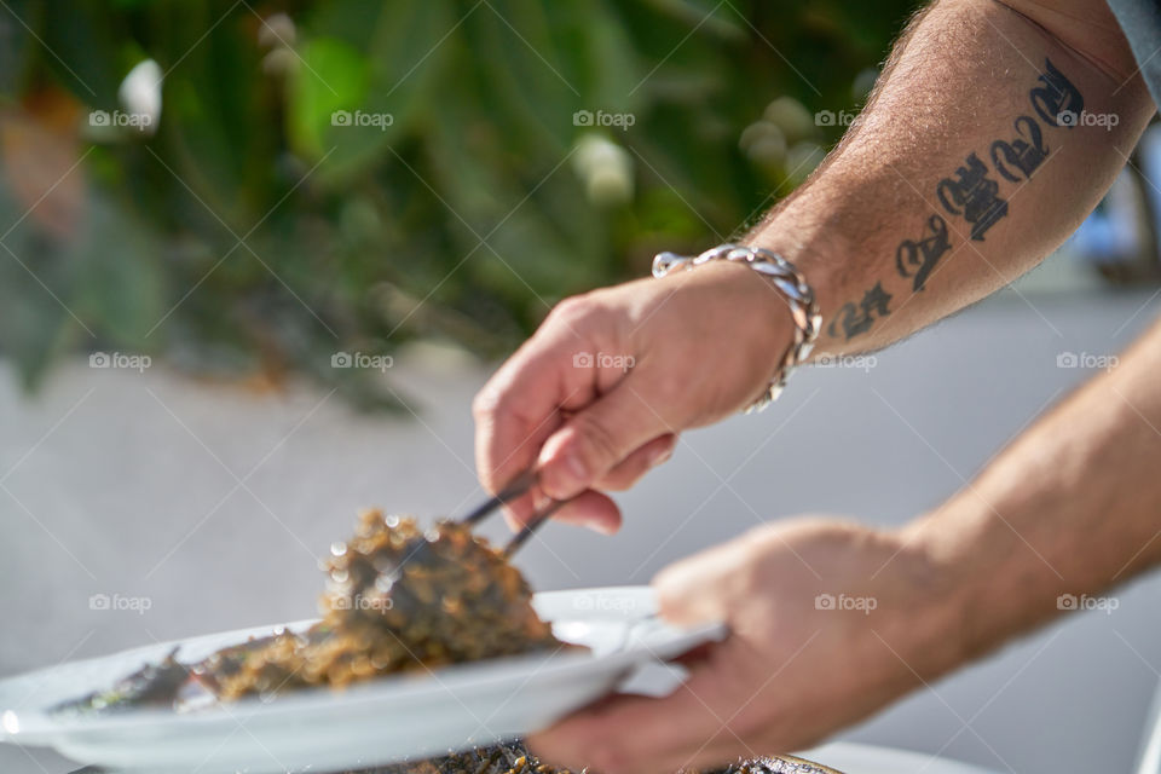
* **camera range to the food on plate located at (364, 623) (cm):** 50
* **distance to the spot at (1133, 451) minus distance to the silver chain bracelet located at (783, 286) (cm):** -19
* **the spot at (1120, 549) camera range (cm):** 46
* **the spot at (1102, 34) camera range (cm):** 70
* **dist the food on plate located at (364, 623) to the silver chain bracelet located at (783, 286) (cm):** 24
